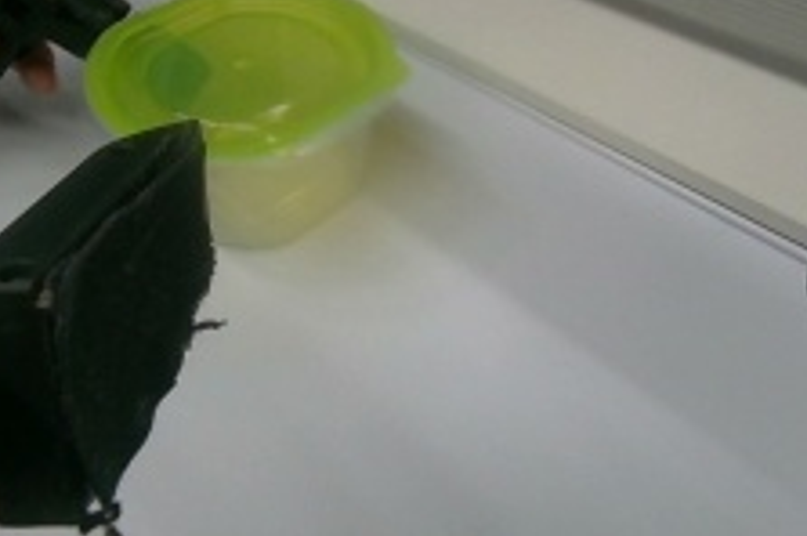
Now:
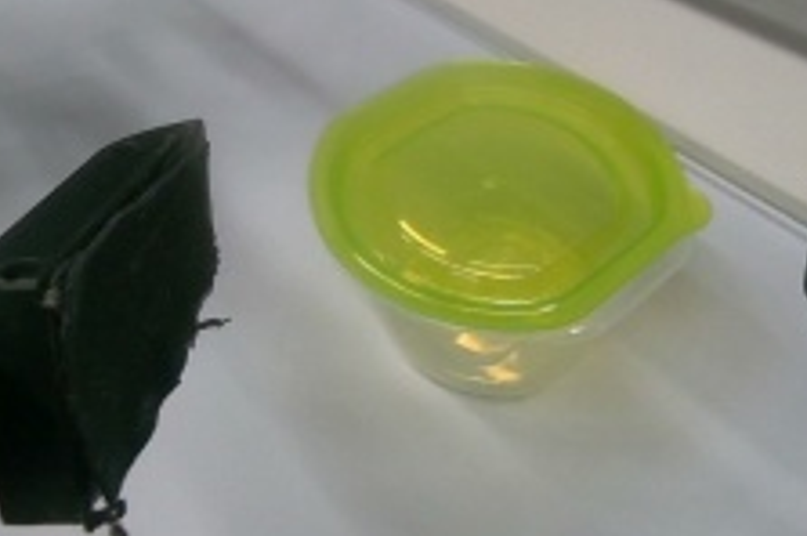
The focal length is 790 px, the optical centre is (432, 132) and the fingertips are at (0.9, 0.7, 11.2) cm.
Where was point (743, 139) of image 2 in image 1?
[672, 133]
